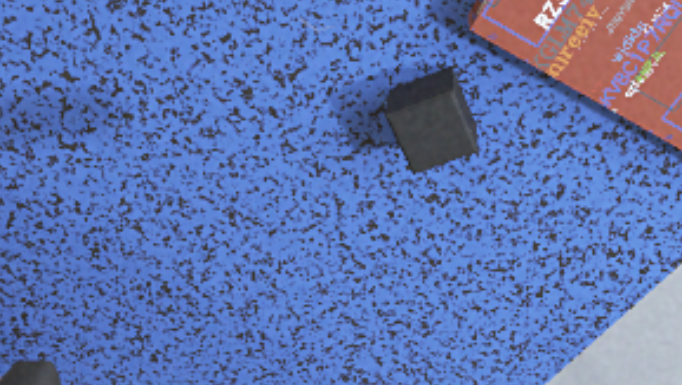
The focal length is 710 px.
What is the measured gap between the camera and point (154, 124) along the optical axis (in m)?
0.26

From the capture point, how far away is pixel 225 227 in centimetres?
28.2

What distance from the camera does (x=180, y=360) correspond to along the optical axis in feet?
1.05

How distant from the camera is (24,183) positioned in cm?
28.2

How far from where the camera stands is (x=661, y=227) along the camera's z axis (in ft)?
0.85

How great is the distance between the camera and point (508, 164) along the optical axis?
25.2cm

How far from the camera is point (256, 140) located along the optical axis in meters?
0.26

